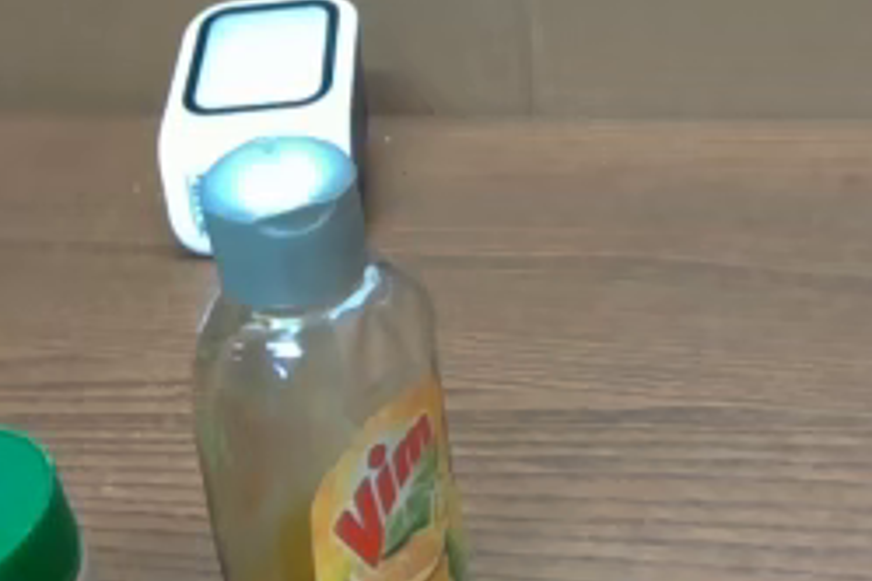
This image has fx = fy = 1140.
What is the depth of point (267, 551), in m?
0.24
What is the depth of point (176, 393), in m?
0.44
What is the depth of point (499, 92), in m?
0.65
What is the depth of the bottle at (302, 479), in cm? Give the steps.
Real size: about 5.1 cm
Opposite edges: (209, 494), (448, 457)
Size in the image = sqrt((448 - 209)^2 + (494 - 457)^2) = 242 px
Distance = focal length * real size / size in the image = 1140 * 5.1 / 242 = 24.0 cm
